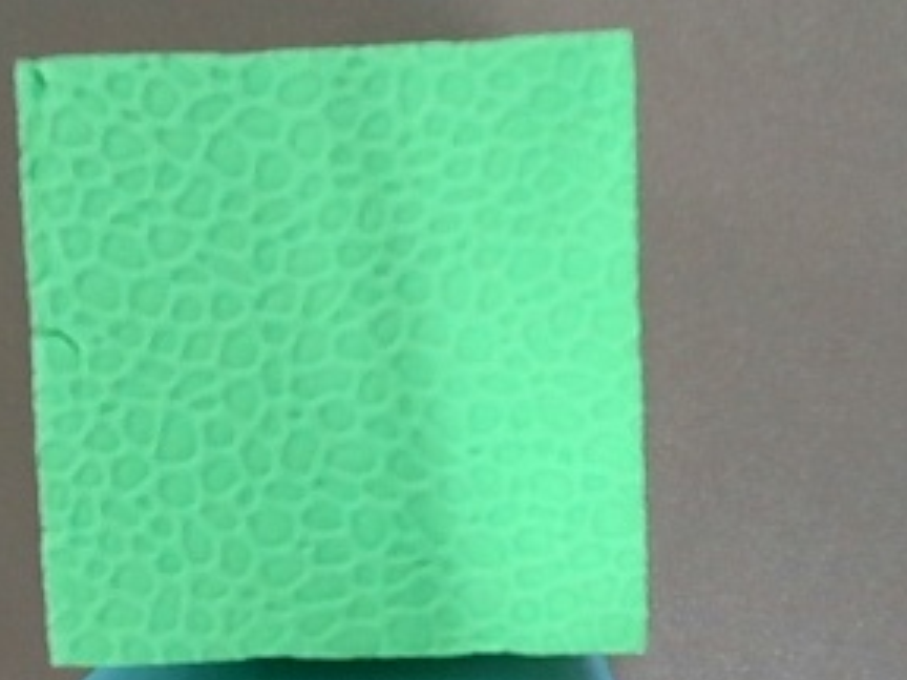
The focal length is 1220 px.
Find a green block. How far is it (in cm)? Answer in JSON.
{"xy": [335, 278], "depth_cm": 11.5}
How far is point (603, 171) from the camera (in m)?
0.114
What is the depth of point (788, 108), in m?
0.174
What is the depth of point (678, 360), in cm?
17.7
